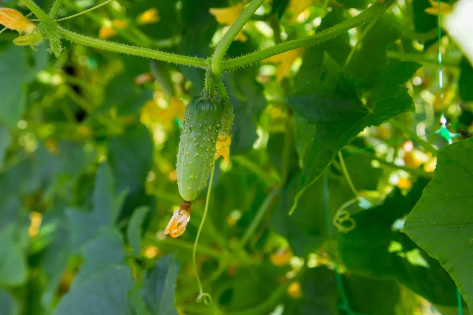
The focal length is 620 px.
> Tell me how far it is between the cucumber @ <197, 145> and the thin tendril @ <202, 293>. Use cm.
13.4
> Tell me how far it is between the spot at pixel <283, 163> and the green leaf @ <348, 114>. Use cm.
16.7
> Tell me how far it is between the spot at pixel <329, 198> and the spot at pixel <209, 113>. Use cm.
23.9
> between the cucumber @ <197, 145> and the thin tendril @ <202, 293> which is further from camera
thin tendril
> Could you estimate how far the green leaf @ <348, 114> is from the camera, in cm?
43.2
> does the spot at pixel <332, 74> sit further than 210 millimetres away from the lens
yes
